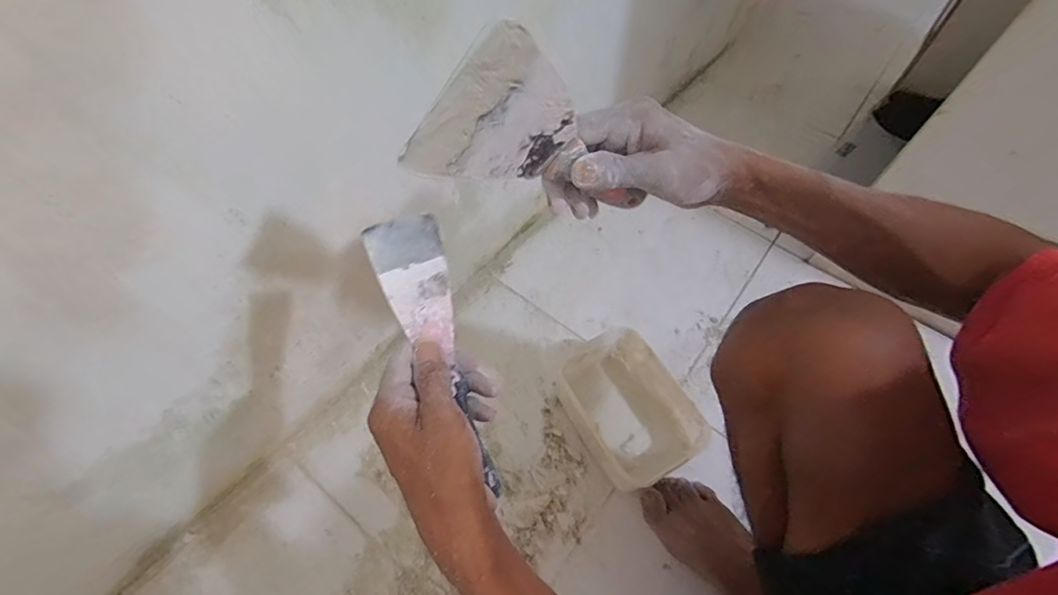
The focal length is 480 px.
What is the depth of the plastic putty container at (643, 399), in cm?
66.0
